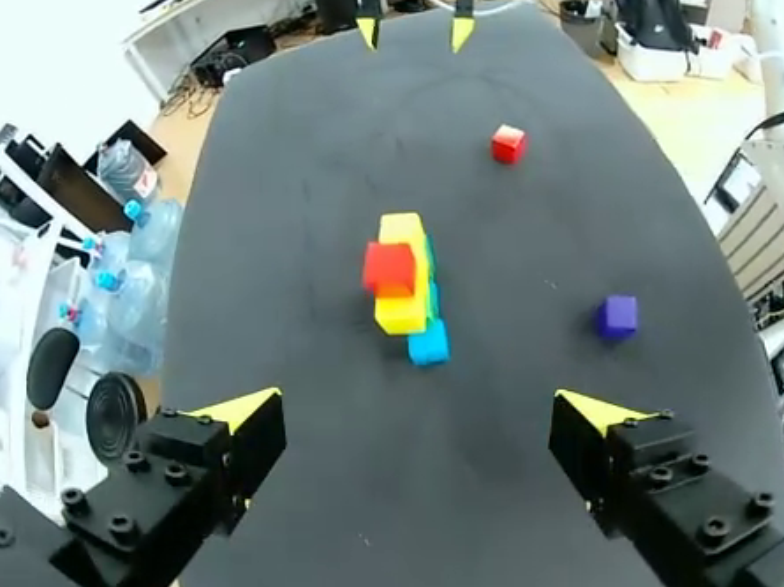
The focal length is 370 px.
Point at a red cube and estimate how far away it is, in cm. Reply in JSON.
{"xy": [388, 261], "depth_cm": 25.1}
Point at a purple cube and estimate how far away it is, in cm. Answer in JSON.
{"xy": [619, 309], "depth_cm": 28.9}
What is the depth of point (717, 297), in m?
0.297
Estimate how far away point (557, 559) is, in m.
0.221
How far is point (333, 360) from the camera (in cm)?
34.7
